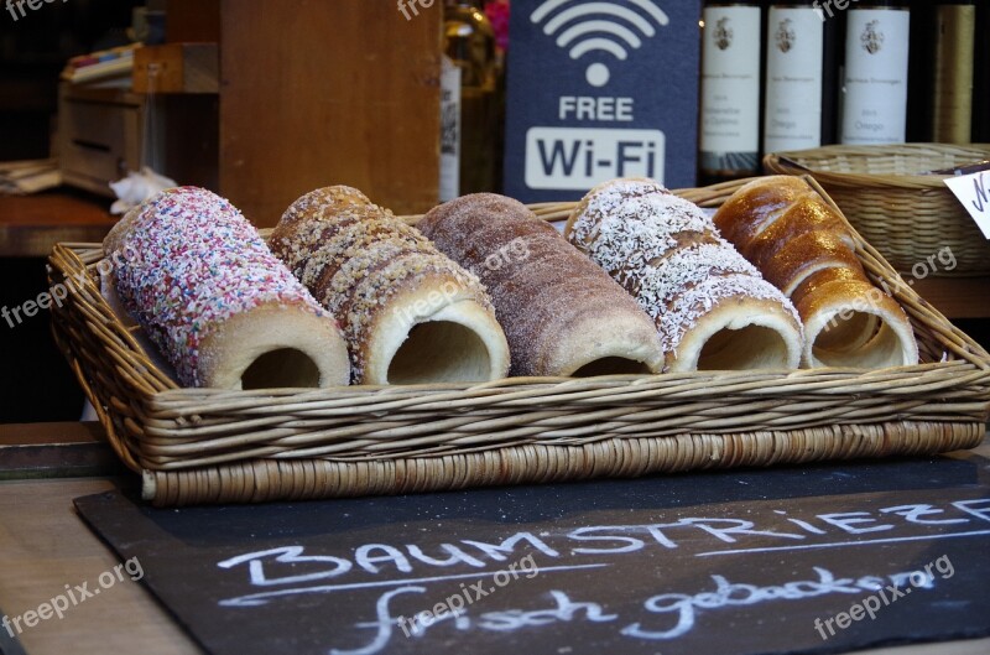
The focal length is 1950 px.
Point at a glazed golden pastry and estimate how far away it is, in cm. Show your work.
Location: (817, 273)
Endpoints: (745, 186), (891, 364)
Size in the image = √((891 − 745)² + (364 − 186)²) = 230 px
Real size ≈ 17.0 cm
Distance from the camera = focal length × real size ÷ size in the image = 1950 × 17.0 ÷ 230 = 144.1 cm
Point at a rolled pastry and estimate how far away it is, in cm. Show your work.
Location: (219, 296)
Endpoints: (123, 219), (328, 385)
Size in the image = √((328 − 123)² + (385 − 219)²) = 264 px
Real size ≈ 17.3 cm
Distance from the camera = focal length × real size ÷ size in the image = 1950 × 17.3 ÷ 264 = 127.8 cm
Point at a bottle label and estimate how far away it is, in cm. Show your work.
Location: (449, 130)
Endpoints: (449, 60), (449, 199)
Size in the image = 199 − 60 = 139 px
Real size ≈ 14.5 cm
Distance from the camera = focal length × real size ÷ size in the image = 1950 × 14.5 ÷ 139 = 203.4 cm
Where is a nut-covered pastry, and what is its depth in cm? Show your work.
Location: (391, 292)
Endpoints: (290, 208), (493, 379)
Size in the image = √((493 − 290)² + (379 − 208)²) = 265 px
Real size ≈ 17.9 cm
Distance from the camera = focal length × real size ÷ size in the image = 1950 × 17.9 ÷ 265 = 131.7 cm
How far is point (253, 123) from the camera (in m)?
1.90
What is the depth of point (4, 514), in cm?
120.9
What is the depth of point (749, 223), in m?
1.49
